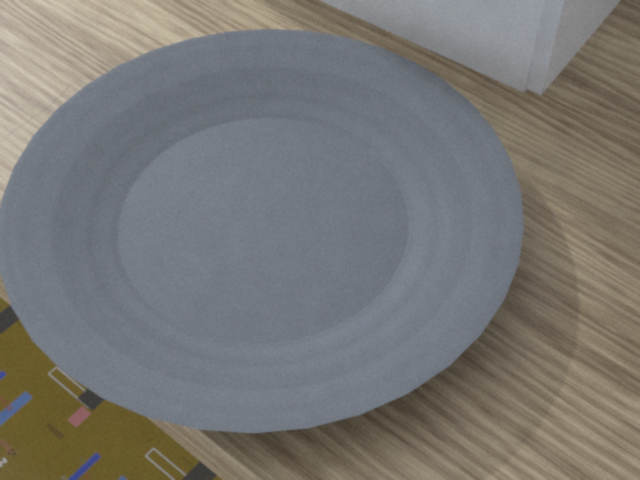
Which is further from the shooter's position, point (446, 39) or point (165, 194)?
point (446, 39)

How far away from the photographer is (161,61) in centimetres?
49.9

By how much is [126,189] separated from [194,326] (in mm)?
90

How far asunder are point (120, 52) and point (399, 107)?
16.7cm

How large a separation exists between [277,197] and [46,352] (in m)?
0.136

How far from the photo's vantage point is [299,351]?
402 millimetres

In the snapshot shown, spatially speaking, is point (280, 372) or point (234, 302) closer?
point (280, 372)

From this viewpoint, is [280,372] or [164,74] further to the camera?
[164,74]

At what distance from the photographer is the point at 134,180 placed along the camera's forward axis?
46.7 centimetres

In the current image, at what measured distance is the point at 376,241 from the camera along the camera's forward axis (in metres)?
0.442

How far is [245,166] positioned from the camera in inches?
18.61

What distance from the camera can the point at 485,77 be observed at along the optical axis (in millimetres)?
519

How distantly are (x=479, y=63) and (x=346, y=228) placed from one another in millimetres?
138

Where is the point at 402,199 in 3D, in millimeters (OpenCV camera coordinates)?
(41, -20, 459)

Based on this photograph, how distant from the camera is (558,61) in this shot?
0.507m

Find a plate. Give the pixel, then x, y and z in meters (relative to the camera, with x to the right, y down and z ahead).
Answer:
(260,230), at (-0.028, -0.005, 0.447)

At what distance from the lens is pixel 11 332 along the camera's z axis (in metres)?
1.203

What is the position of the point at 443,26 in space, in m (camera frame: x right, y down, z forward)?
(0.068, -0.118, 0.516)
